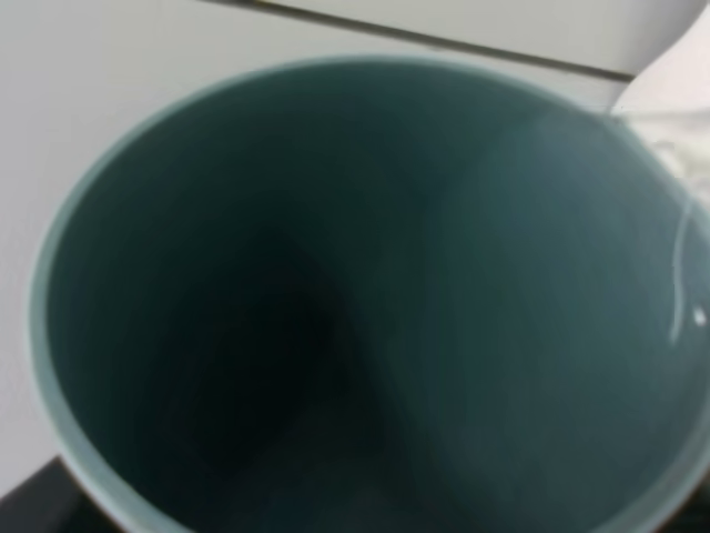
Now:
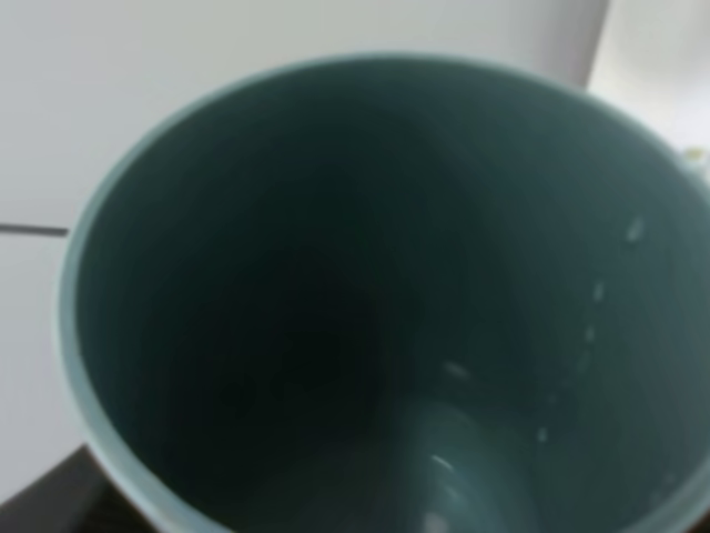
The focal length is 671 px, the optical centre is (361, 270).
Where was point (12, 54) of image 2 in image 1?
out of view
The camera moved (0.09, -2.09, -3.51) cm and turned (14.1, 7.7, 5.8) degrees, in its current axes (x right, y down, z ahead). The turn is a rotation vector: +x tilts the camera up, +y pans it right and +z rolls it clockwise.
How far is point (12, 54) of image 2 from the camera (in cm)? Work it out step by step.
In image 1: out of view, so can't triangulate
Estimated depth ≈ 39.0 cm
